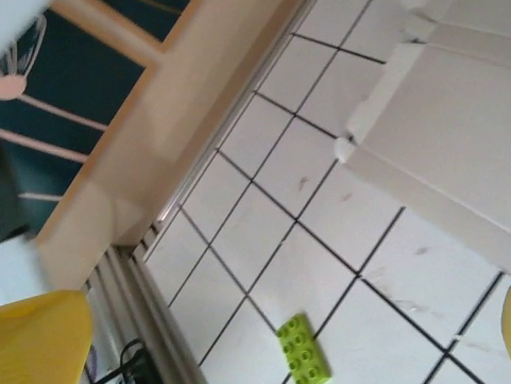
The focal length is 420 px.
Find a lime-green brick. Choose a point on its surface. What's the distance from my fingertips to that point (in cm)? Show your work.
Where the fingertips would meet: pixel (293, 309), depth ≈ 9.3 cm
Lime-green brick: pixel (309, 368), depth ≈ 37.0 cm
Forward = object depth - fingertip depth = 37.0 - 9.3 = 27.7 cm
Right of the fingertips ≈ 2.0 cm
Down from the fingertips ≈ 15.5 cm
Straight-line distance = √(forward² + right² + down²) = √(27.7² + 2.0² + 15.5²) = 31.8 cm
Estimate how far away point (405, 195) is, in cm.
39.1
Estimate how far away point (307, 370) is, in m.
0.370
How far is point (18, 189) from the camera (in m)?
0.264
